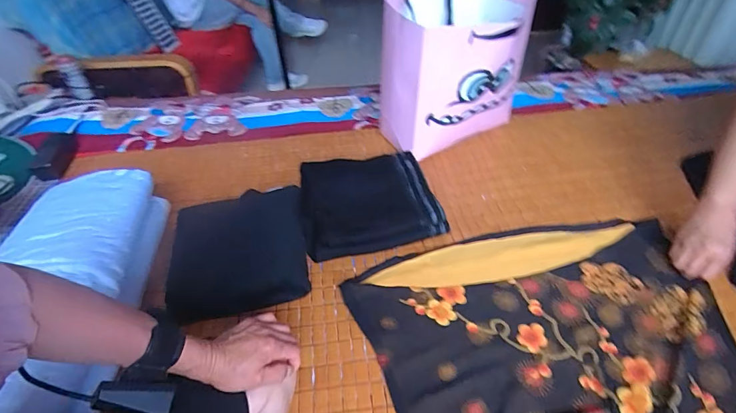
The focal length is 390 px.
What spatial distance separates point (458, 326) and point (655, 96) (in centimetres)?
104.8

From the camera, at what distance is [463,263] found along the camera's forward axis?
28.32 inches

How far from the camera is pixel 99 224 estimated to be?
0.652m

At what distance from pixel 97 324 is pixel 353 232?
0.444m

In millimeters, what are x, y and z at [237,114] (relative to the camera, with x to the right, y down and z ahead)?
(-394, -276, 1167)

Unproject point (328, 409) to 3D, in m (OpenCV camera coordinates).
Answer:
(-0.056, 0.285, 0.543)

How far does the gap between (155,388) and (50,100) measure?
1.193 m

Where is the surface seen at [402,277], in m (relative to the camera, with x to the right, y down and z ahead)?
(0.062, 0.128, 0.698)

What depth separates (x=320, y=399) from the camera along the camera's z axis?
1.816 ft

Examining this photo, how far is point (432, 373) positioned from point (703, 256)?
50.3 centimetres

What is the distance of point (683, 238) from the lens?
0.671 metres

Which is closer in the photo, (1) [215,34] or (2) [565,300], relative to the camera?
(2) [565,300]

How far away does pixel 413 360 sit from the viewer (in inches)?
23.16

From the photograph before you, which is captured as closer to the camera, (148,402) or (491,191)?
(148,402)

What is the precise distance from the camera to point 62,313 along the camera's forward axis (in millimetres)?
340

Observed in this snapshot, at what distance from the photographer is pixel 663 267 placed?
70.8 centimetres

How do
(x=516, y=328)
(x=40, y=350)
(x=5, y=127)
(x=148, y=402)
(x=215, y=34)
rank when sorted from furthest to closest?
1. (x=215, y=34)
2. (x=5, y=127)
3. (x=516, y=328)
4. (x=148, y=402)
5. (x=40, y=350)

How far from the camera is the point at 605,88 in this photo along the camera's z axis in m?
1.199

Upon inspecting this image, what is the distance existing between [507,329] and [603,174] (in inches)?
20.00

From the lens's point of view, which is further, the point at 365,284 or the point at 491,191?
the point at 491,191

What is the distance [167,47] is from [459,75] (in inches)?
81.73

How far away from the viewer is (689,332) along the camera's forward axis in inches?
23.95

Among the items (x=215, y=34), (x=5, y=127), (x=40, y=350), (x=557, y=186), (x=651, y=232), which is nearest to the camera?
(x=40, y=350)
